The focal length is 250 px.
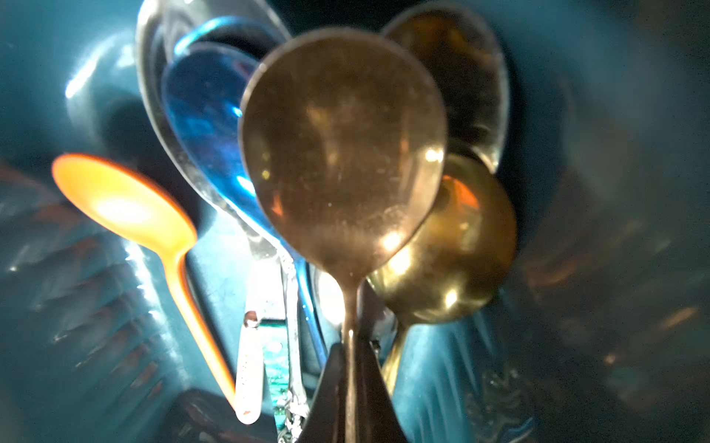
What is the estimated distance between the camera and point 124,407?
0.415 feet

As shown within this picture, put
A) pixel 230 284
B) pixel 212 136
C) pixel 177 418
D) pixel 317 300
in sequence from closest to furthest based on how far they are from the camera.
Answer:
pixel 212 136 → pixel 317 300 → pixel 230 284 → pixel 177 418

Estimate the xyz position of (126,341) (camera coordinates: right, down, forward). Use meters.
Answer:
(-0.109, 0.057, 0.122)

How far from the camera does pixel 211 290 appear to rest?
4.53 inches

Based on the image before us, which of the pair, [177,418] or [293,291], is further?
[177,418]

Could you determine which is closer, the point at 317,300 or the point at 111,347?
the point at 317,300

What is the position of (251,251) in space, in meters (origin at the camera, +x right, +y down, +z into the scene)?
(-0.039, 0.013, 0.098)

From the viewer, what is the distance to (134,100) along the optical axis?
0.079 meters

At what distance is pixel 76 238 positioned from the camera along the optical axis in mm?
96

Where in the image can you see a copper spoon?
(341, 153)

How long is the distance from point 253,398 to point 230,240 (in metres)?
0.090

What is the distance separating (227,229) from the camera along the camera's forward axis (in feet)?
0.318

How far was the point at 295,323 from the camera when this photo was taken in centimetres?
10.3

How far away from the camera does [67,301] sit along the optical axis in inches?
3.82

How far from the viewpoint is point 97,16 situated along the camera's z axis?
0.065 meters

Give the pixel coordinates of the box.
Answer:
(614, 153)

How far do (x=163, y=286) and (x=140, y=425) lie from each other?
0.084m

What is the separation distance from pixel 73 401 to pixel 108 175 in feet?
0.322
